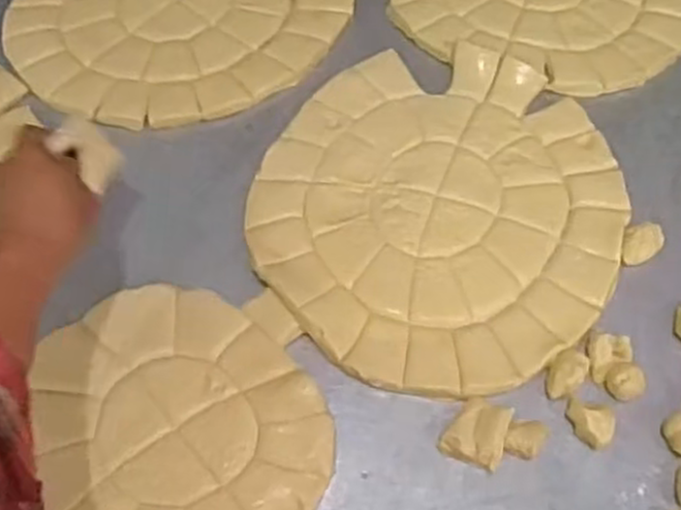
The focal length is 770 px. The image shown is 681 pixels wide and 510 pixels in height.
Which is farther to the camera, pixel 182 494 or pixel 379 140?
pixel 379 140

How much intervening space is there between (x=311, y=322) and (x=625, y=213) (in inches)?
11.03

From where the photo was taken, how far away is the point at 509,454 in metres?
0.545

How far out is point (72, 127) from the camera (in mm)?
576

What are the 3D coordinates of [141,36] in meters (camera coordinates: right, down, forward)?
(-0.195, -0.216, 0.777)

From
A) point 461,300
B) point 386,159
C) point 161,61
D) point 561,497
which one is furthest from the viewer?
point 161,61

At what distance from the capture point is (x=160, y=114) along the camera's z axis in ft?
2.373

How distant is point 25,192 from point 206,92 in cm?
27.3

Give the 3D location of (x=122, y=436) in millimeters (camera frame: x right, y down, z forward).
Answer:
(-153, 129, 555)

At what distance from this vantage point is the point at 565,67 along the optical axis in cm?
72.6

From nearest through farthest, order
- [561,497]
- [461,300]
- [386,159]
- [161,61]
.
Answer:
[561,497] → [461,300] → [386,159] → [161,61]

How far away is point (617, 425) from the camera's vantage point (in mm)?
552

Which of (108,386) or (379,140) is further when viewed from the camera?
(379,140)

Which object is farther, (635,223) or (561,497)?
(635,223)

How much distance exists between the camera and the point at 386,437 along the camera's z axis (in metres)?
0.553

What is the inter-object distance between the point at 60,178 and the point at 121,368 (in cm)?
15.3

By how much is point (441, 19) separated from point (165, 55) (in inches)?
10.77

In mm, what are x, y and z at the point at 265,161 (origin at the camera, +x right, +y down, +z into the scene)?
(-64, -82, 680)

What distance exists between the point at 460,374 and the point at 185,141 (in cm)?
32.6

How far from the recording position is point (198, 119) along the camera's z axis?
0.722m

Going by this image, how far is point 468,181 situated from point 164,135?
0.909 feet

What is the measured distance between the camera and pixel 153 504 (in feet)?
1.735

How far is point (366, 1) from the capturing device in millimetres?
795
